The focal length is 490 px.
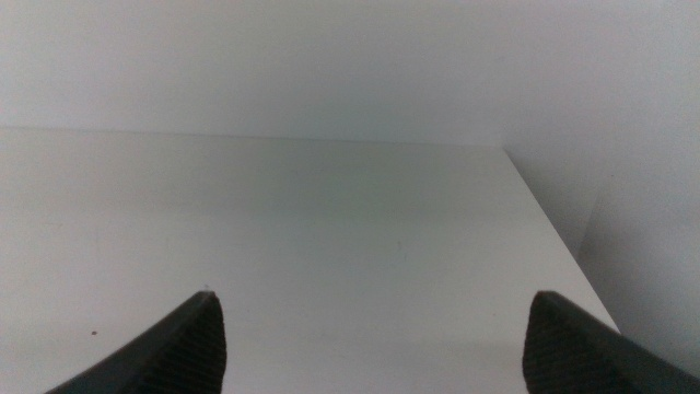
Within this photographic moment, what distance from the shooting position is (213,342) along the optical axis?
0.111m

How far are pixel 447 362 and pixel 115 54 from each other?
51.1 centimetres

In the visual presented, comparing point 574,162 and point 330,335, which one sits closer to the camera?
point 330,335

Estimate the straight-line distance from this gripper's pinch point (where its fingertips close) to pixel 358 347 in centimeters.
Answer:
22.2

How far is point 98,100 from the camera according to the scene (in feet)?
2.024

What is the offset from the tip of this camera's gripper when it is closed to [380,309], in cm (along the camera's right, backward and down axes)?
(2.0, -24.6, 4.9)

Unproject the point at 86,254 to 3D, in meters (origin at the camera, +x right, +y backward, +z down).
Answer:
(-0.211, -0.409, 0.045)

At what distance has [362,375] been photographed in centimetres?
31.0

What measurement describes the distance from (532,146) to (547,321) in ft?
1.933

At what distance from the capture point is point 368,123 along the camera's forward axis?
0.631 meters

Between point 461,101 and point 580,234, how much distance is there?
0.923ft

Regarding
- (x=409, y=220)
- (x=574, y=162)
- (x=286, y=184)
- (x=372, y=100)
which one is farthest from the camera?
(x=574, y=162)

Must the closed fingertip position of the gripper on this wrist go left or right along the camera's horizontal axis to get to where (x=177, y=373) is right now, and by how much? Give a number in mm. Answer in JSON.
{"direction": "left", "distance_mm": 38}

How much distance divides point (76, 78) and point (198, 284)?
0.374 m

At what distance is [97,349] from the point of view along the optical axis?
12.62 inches

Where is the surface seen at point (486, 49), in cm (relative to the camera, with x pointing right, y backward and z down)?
(17.0, -58.6, -17.7)

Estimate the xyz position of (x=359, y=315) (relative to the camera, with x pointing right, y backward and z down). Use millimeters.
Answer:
(12, -358, 84)

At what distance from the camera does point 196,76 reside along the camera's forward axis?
600mm

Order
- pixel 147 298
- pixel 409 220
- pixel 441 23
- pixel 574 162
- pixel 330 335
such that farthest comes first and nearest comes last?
pixel 574 162 → pixel 441 23 → pixel 409 220 → pixel 147 298 → pixel 330 335

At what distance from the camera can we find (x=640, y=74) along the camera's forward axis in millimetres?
595

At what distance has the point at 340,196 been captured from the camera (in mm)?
518

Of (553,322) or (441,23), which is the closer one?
(553,322)

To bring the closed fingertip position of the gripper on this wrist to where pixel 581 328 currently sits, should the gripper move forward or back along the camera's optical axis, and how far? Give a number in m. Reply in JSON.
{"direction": "back", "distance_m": 0.023}

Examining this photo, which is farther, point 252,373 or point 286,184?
point 286,184

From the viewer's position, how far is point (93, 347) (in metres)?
0.322

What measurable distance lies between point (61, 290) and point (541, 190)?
0.583 m

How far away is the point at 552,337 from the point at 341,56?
526 millimetres
